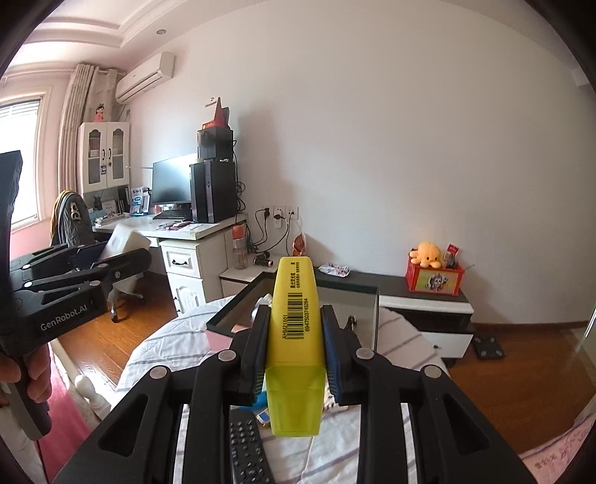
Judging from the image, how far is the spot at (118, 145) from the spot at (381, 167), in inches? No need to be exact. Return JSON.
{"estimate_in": 97}
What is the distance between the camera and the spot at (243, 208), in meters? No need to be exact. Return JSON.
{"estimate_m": 1.59}
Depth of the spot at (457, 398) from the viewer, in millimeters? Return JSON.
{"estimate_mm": 45}
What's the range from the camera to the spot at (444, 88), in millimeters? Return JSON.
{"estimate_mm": 916}
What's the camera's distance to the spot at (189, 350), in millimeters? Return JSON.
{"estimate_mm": 364}
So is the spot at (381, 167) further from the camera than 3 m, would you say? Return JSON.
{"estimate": false}
